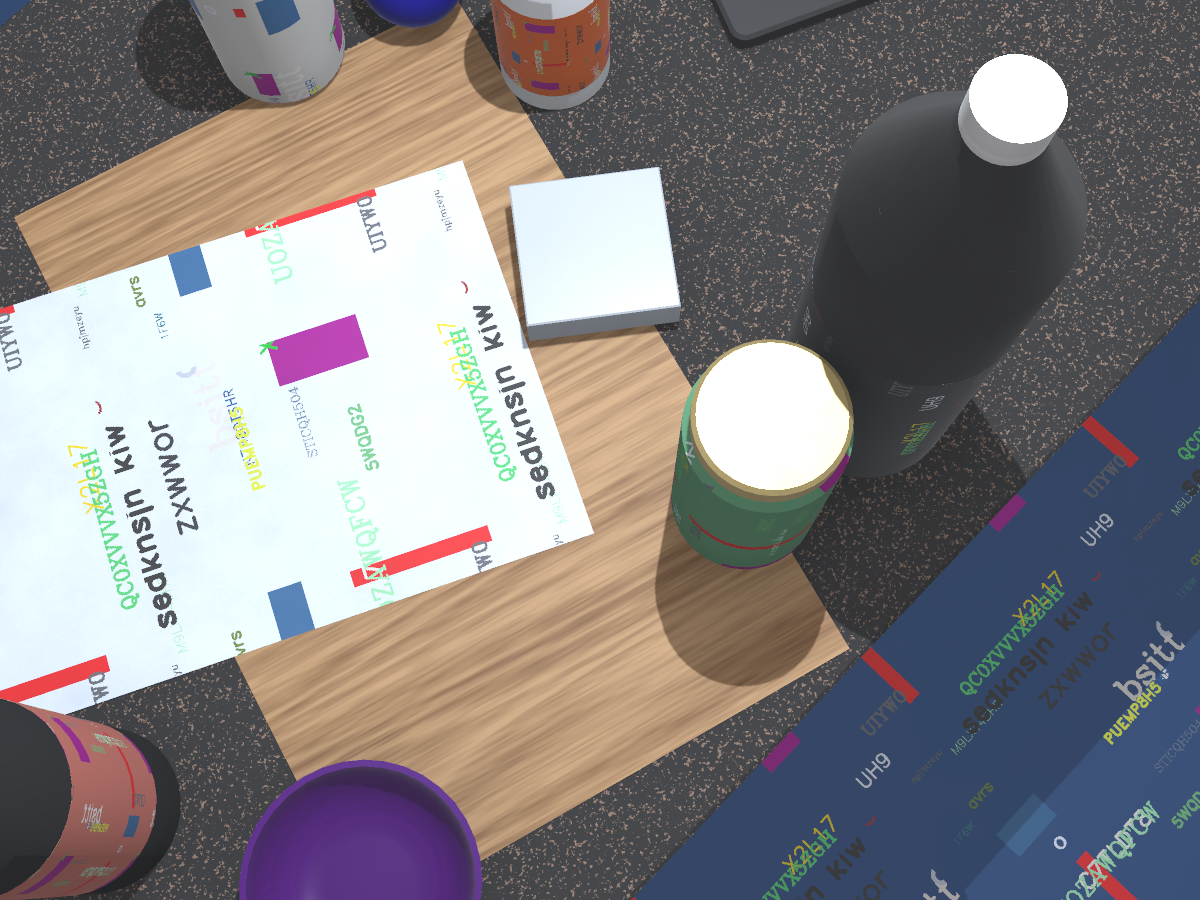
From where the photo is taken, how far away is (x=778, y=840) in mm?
1499

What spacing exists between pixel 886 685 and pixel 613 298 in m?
0.877

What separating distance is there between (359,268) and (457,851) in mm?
295

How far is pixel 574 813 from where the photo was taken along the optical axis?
2.374 feet

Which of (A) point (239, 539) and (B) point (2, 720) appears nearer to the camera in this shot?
(B) point (2, 720)

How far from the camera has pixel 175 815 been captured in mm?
718

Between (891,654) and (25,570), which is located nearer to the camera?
(25,570)

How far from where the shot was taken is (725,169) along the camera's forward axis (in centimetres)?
80.5

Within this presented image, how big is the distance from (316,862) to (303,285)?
0.285m

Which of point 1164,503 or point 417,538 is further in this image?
point 1164,503

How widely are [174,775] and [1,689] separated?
3.74 inches

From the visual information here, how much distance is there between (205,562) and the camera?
755 millimetres

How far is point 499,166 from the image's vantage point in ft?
2.646

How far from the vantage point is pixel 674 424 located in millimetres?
770

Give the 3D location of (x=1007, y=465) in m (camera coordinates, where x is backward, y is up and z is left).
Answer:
(-0.764, -0.008, -0.201)

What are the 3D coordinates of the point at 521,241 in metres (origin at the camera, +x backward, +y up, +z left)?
(-0.770, 0.104, 0.039)

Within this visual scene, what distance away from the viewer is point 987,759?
1.516 m
